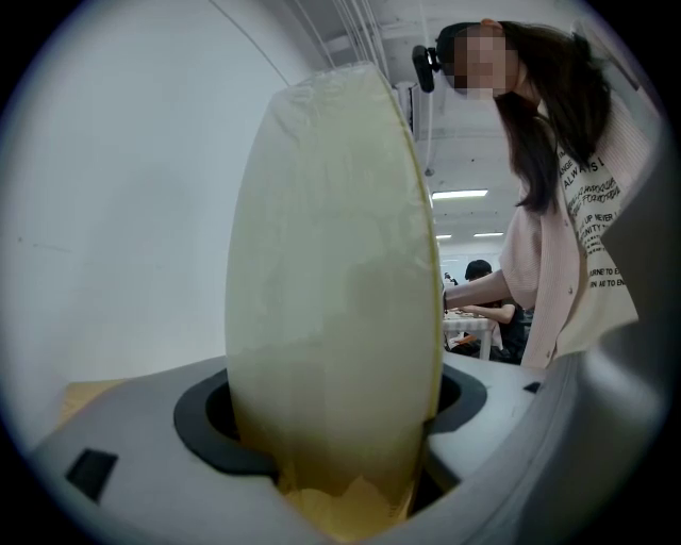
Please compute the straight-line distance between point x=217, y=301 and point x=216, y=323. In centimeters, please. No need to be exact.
The distance is about 6 cm.
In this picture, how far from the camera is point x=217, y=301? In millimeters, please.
Its depth is about 391 mm.
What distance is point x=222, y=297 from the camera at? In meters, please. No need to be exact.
0.41 m.
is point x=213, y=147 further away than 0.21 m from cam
Yes.
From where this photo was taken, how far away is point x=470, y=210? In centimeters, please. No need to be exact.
It's roughly 381 cm from the lens.
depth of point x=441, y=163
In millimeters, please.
Maybe 2451 mm.
